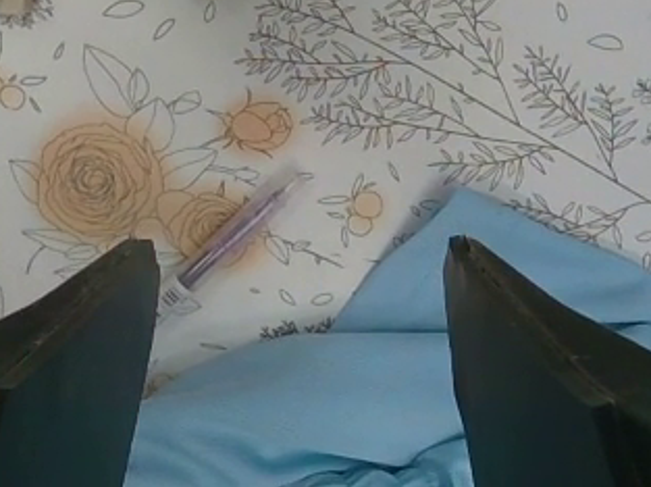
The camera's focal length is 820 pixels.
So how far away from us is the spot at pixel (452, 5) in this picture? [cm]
24.8 centimeters.
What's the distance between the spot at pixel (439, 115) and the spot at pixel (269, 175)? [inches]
2.3 inches.
